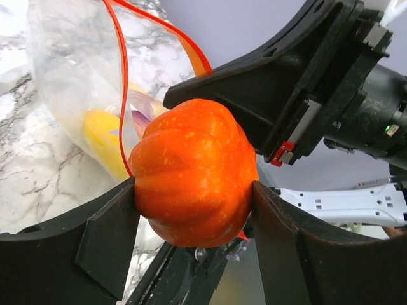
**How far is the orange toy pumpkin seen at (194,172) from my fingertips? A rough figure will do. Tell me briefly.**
About 4 cm straight-line.

